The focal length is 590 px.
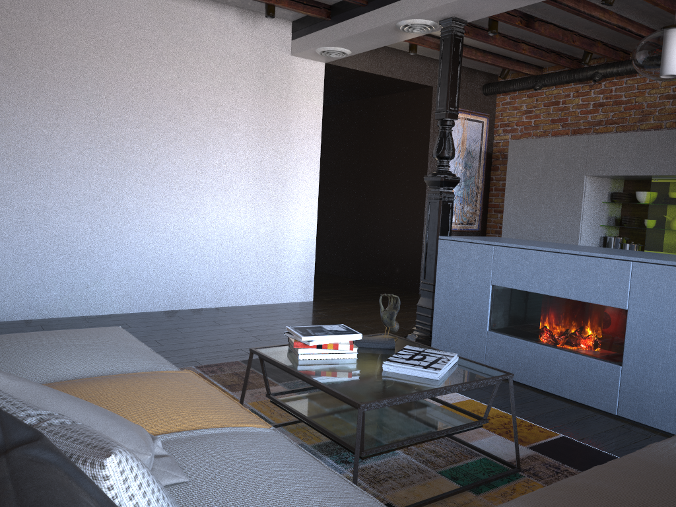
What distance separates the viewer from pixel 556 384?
3.33m

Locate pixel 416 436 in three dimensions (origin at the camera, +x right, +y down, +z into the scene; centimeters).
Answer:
(29, 66, 216)

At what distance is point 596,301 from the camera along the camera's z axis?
312 centimetres

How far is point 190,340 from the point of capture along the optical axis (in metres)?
4.16

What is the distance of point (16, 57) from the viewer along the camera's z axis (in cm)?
431

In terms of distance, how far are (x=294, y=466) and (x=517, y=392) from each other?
2285 mm

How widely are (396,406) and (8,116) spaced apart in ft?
12.0

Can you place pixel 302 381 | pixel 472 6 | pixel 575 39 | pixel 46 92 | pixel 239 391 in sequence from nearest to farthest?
pixel 239 391 → pixel 302 381 → pixel 472 6 → pixel 46 92 → pixel 575 39

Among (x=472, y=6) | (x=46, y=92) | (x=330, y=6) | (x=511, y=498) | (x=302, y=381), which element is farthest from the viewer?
(x=330, y=6)

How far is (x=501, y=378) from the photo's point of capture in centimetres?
223

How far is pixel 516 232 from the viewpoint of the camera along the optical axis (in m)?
6.31

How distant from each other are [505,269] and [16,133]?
3.65 metres

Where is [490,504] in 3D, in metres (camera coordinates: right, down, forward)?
(0.53, 0.87, 2.06)

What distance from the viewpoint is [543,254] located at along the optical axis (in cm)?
339

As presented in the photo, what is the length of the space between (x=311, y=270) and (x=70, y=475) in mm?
5355

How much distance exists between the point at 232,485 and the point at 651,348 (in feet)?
7.94

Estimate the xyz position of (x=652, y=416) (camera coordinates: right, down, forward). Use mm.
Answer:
(1555, 789, 2894)

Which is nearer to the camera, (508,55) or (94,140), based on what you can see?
(94,140)

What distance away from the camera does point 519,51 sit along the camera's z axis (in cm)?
577

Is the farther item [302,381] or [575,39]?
[575,39]

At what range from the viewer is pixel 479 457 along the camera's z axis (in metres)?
2.45

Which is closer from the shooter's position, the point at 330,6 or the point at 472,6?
the point at 472,6

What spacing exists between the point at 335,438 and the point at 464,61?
226 inches
